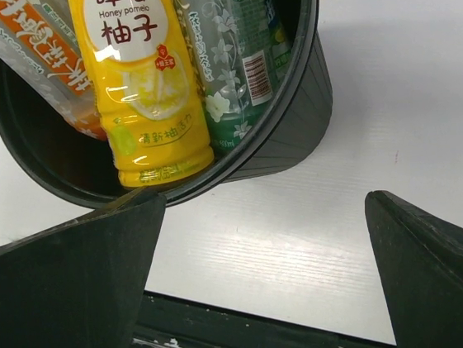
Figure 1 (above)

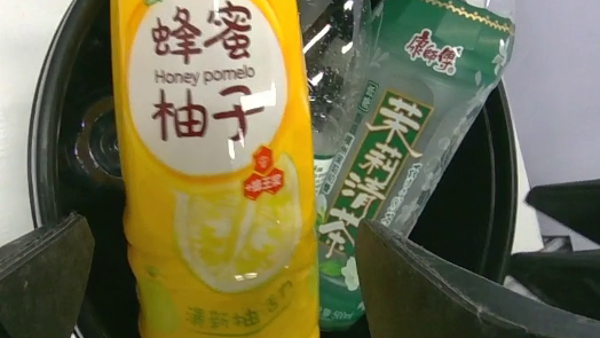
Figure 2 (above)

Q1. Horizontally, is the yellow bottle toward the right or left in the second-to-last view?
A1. left

